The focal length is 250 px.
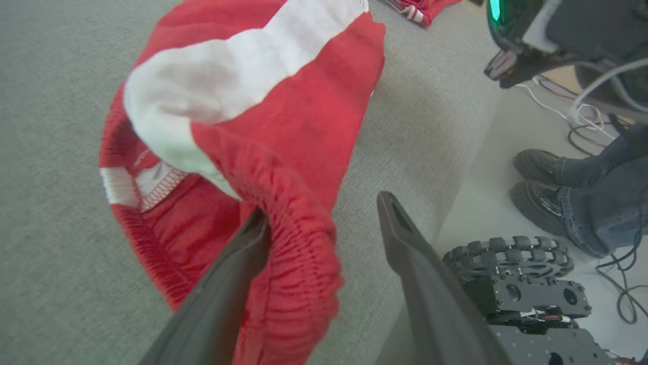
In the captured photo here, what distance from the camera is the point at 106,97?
154 mm

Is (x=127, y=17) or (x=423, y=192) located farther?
(x=127, y=17)

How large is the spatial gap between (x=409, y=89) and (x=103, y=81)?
245 mm

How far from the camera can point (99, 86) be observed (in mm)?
157

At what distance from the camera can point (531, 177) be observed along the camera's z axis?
679 millimetres

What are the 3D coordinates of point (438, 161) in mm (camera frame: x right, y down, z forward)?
(93, -25, 196)

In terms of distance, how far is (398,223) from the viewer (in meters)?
0.088

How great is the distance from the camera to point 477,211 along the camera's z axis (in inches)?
25.03

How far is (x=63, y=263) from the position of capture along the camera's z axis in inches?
4.29

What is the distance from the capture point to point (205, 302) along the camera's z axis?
2.48 inches

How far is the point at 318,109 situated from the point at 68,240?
0.152 m

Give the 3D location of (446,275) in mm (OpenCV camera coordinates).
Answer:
(34, 23, 68)

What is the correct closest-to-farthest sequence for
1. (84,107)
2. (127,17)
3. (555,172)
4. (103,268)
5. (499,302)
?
(103,268), (84,107), (127,17), (499,302), (555,172)

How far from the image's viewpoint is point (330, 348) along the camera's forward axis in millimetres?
127

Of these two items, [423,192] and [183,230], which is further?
[423,192]

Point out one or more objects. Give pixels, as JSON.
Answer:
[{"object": "gathered elastic waistband", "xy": [299, 263]}]

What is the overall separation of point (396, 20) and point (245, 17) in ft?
0.704

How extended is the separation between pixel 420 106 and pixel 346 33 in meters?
0.092
